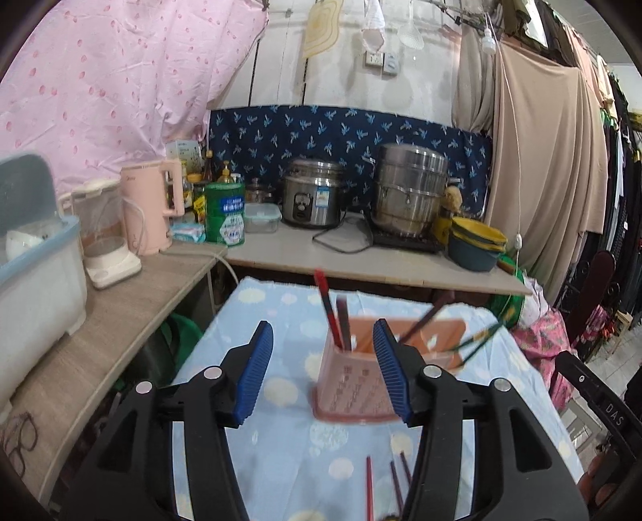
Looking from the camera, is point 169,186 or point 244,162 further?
point 244,162

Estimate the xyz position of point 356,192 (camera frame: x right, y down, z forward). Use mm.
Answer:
(169, -326, 1164)

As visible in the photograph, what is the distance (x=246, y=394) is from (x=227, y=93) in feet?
4.654

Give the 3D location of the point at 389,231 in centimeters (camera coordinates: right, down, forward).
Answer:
(24.3, -10.2, 85.5)

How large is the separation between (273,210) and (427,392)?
881mm

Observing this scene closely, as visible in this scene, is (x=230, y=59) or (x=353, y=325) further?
(x=230, y=59)

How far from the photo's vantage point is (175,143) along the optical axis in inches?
33.18

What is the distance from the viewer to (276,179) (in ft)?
3.792

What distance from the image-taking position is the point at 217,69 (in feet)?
2.660

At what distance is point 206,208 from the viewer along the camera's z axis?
2.157 ft

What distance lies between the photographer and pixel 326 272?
2.134ft

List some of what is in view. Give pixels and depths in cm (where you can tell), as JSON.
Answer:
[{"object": "red chopstick", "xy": [327, 305], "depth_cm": 20.2}, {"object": "pink kettle", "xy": [149, 213], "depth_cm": 50.7}, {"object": "pink perforated basket", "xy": [353, 373], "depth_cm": 23.2}, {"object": "steel steamer pot", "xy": [409, 188], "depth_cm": 75.6}, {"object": "green tin", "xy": [225, 213], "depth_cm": 65.1}, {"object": "plastic box", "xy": [36, 273]}]

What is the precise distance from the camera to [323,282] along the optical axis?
193mm

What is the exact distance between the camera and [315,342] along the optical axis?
0.418 m

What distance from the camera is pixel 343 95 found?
1.036 metres

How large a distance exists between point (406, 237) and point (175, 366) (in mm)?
865

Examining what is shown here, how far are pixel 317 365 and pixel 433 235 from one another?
742 mm

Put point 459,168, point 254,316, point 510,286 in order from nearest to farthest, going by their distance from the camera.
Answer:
point 254,316 → point 510,286 → point 459,168
